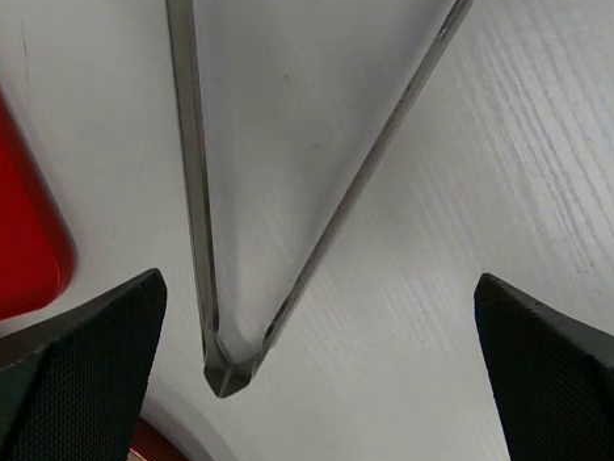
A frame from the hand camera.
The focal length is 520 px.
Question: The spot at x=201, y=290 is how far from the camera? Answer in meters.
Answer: About 0.238 meters.

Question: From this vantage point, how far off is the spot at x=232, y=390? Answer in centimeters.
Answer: About 25.4 centimeters.

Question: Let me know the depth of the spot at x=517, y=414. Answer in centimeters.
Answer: About 11.7 centimeters.

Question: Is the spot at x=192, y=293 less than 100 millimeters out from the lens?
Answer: No.

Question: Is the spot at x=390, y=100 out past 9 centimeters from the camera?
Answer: Yes.

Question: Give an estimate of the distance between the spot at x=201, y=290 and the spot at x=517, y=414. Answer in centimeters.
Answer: About 15.6 centimeters.

